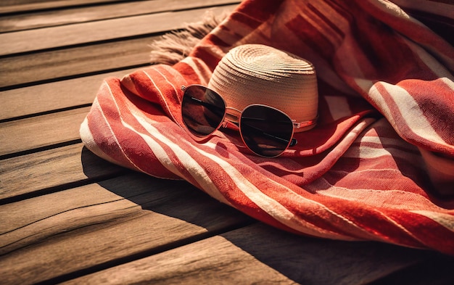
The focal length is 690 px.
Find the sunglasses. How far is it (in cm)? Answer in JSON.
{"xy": [249, 121], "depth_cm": 80.3}
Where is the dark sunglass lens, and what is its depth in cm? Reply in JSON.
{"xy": [265, 130], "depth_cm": 80.3}
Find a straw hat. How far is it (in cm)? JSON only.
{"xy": [267, 82], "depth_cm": 81.2}
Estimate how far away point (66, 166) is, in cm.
80.1
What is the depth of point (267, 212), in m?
0.70
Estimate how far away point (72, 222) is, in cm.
71.9
